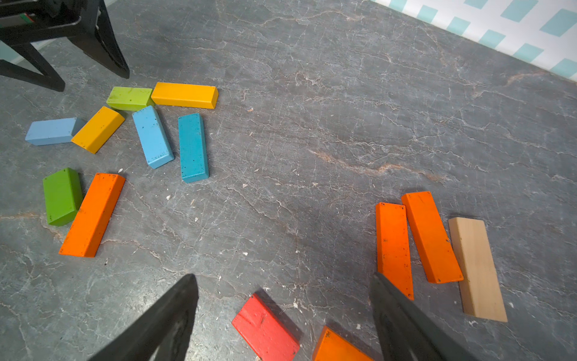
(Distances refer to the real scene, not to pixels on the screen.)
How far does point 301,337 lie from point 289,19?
469 mm

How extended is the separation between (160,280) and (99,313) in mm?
62

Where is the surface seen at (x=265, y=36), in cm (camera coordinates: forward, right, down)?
(36.9, -3.3, -23.6)

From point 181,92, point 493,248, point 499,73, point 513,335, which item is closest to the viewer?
point 513,335

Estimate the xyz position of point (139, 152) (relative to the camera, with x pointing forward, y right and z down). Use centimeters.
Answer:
(28.0, -20.0, -2.9)

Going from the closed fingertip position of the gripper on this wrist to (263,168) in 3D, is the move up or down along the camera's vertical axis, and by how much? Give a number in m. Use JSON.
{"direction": "up", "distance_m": 0.059}

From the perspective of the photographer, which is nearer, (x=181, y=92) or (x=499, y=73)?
(x=181, y=92)

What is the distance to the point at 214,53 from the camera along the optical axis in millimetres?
354

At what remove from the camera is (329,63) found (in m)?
0.34

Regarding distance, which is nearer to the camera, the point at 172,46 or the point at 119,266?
the point at 119,266

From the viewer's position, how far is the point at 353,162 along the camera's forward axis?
0.27 m

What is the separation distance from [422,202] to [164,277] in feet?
0.98

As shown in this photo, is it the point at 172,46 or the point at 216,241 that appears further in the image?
the point at 172,46

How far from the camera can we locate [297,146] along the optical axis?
0.28m

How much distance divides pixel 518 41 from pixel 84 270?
0.74m

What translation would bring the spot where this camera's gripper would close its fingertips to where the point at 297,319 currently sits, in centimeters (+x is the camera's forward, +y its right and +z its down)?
(10.8, 1.4, 8.5)

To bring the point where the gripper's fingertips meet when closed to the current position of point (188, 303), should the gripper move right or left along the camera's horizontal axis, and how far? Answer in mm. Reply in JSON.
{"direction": "left", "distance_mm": 43}

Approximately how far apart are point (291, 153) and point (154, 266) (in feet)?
0.67

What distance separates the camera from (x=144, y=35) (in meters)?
0.37

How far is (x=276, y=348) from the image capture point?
18.3 centimetres

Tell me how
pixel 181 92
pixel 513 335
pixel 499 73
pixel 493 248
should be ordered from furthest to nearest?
pixel 499 73 > pixel 181 92 > pixel 493 248 > pixel 513 335

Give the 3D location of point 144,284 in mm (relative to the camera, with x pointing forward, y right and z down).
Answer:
(216, -149, 109)

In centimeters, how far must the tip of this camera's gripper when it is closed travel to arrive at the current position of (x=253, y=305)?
12.4

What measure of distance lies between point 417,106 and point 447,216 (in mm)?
156

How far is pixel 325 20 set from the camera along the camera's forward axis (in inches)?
15.25

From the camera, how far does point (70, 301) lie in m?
0.21

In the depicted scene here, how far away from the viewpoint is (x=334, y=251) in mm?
228
